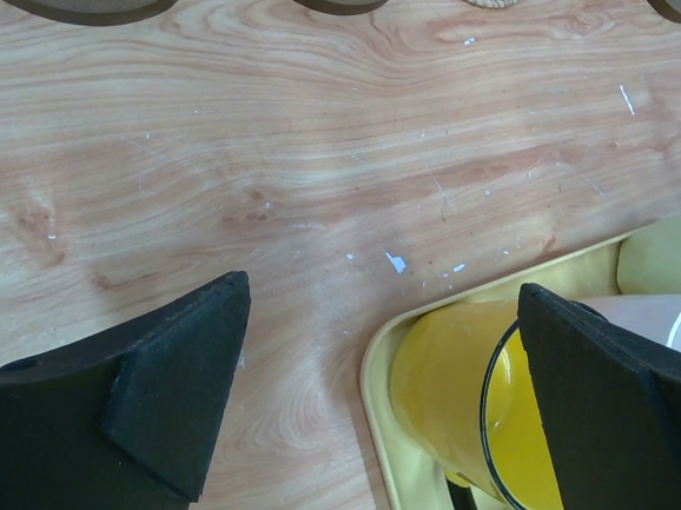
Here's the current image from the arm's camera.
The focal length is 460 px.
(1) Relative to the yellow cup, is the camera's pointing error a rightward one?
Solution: no
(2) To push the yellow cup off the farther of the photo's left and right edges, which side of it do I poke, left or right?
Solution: right
